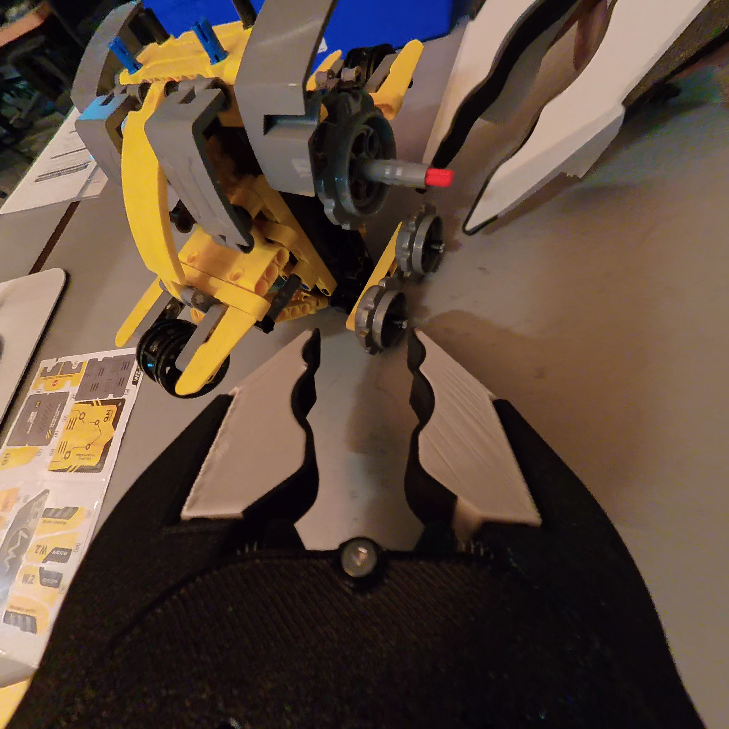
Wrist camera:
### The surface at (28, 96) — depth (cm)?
315 cm.

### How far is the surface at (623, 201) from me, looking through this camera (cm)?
17 cm.

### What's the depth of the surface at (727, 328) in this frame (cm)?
13 cm.

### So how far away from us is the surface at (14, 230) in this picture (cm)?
40 cm.

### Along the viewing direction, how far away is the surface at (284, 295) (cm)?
13 cm.

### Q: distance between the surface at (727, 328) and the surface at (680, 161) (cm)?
10 cm.

